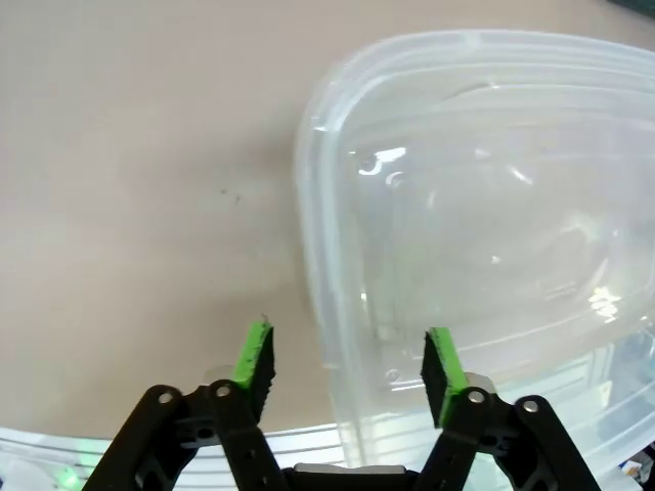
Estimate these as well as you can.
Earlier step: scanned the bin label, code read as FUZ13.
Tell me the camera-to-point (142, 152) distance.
Around 6.8 inches
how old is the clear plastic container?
Can't tell its age from a photo.
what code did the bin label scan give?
The bin label scan gave FUZ13.
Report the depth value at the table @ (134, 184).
Around 7.0 inches
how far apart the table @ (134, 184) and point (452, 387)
Around 7.0 inches
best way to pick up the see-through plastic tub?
Pinch the rim gently, don't squeeze hard.
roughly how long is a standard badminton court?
It's about 13.4 metres long.
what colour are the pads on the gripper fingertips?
They're bright green.
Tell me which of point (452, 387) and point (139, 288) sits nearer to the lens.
Point (452, 387)
